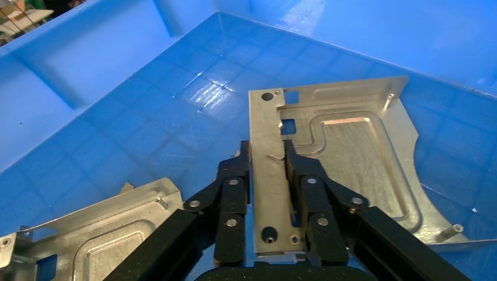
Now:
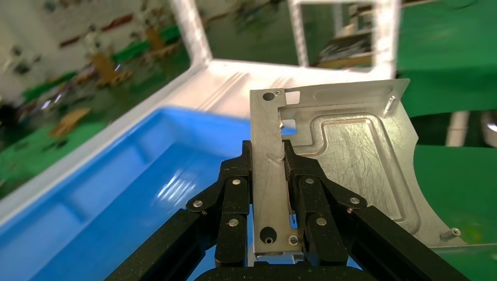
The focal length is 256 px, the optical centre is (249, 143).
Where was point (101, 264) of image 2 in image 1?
[95, 177]
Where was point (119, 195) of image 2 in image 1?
[135, 79]
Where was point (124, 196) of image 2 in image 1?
[141, 81]
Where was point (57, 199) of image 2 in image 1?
[25, 62]
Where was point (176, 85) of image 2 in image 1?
out of view
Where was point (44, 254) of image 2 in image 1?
[19, 146]
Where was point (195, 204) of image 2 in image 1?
on the gripper
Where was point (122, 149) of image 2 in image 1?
[138, 0]
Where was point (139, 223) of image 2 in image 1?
[158, 125]
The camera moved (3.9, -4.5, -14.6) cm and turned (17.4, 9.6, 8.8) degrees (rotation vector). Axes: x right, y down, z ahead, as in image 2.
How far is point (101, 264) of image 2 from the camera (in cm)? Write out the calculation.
Same point in image 1: (95, 177)
Lens distortion: small
Without the rotation = (95, 177) rotated by (-17.4, -9.6, -8.8) degrees = (21, 308)
Disparity in x = 21 − 101 = -80 px
Pixels from centre = 21 − 249 = -228 px
Depth = (focal length × move right − pixels from centre × move ahead) / disparity = (256 × 3.9 − (-228) × (-14.6)) / (-80) = (998.4 − 3328.8) / (-80) = -2330.4 / (-80) = 29.1 cm
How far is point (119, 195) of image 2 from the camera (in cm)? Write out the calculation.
Same point in image 1: (135, 79)
Lens distortion: small
Without the rotation = (135, 79) rotated by (-17.4, -9.6, -8.8) degrees = (79, 179)
Disparity in x = 79 − 119 = -40 px
Pixels from centre = 79 − 249 = -170 px
Depth = (focal length × move right − pixels from centre × move ahead) / disparity = (256 × 3.9 − (-170) × (-14.6)) / (-40) = (998.4 − 2482) / (-40) = -1483.6 / (-40) = 37.1 cm
